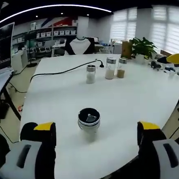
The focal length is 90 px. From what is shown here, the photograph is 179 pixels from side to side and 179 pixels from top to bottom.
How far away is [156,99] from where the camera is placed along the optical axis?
1.110 feet

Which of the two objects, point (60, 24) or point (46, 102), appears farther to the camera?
point (60, 24)

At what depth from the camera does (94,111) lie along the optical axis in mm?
173

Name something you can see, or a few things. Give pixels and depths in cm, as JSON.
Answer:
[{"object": "white table", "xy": [135, 102], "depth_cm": 32.3}]

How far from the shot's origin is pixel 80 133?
216 millimetres

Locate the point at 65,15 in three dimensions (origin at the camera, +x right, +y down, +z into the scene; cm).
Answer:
(-154.3, -429.3, 351.3)

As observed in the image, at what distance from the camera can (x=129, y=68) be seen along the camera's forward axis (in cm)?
71.3

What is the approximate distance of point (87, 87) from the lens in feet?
1.365

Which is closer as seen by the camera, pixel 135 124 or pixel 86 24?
pixel 135 124

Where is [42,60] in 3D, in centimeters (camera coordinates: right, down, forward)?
(-58.3, -34.4, 88.5)

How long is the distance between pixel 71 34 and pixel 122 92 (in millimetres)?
5092

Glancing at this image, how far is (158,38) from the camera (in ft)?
5.205

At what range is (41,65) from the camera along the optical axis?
707 millimetres

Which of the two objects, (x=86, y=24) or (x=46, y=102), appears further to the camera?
(x=86, y=24)

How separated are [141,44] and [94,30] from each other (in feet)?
16.478

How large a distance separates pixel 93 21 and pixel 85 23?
23.39 inches

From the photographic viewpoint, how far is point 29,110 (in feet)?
0.851

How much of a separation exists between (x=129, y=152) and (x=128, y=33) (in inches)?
150.68
